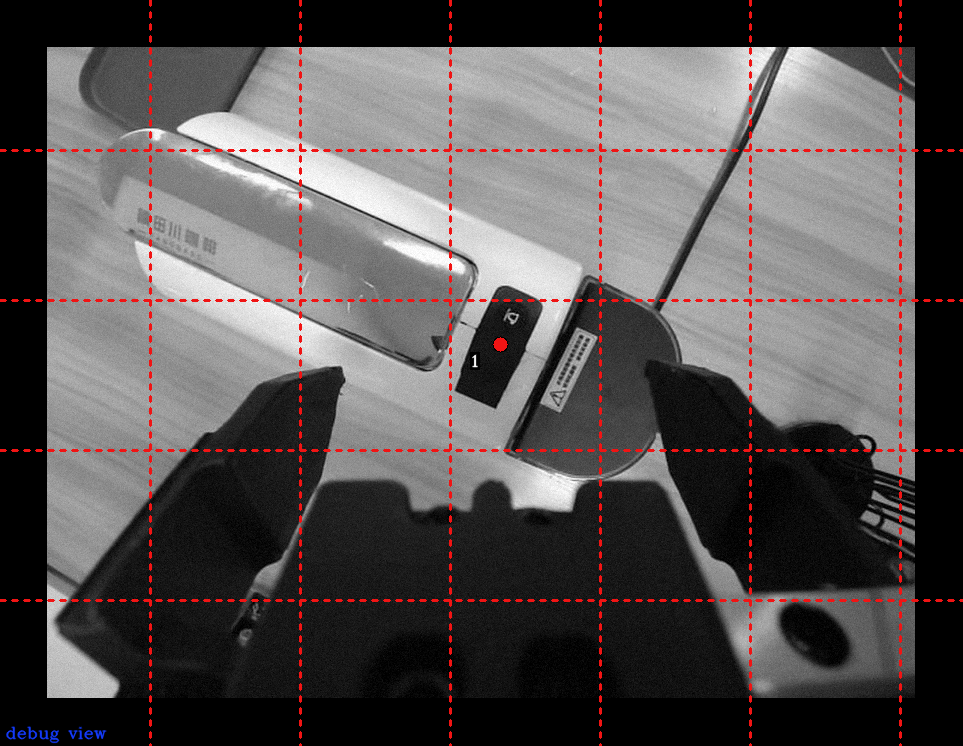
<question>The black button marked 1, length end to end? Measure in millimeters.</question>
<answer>48 millimetres</answer>
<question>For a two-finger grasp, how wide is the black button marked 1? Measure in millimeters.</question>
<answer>21 millimetres</answer>
